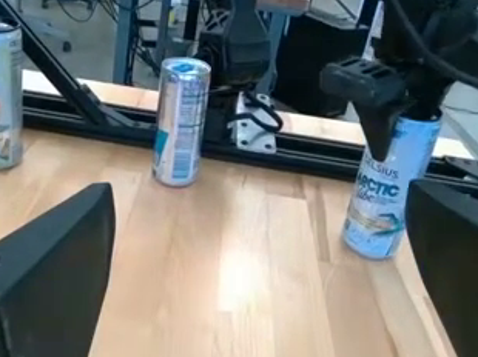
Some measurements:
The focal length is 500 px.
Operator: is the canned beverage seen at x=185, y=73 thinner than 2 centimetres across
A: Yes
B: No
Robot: B
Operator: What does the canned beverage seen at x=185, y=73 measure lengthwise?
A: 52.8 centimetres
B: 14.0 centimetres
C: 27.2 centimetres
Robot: B
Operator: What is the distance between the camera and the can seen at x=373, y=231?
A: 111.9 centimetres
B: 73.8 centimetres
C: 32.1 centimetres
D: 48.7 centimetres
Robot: D
